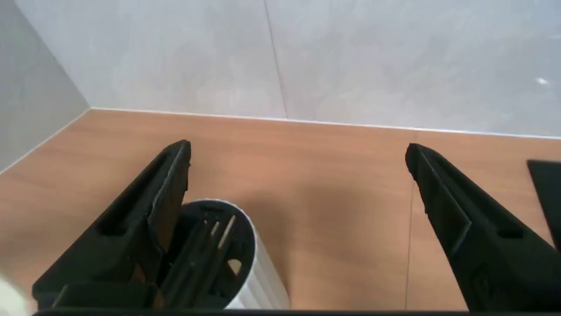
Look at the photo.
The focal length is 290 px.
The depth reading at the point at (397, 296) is 41.2 centimetres.
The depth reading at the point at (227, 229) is 31.3 centimetres.
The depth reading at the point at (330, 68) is 61.7 centimetres.
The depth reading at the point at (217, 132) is 83.4 centimetres.
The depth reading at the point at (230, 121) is 85.2 centimetres.
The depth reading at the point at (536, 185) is 49.7 centimetres.
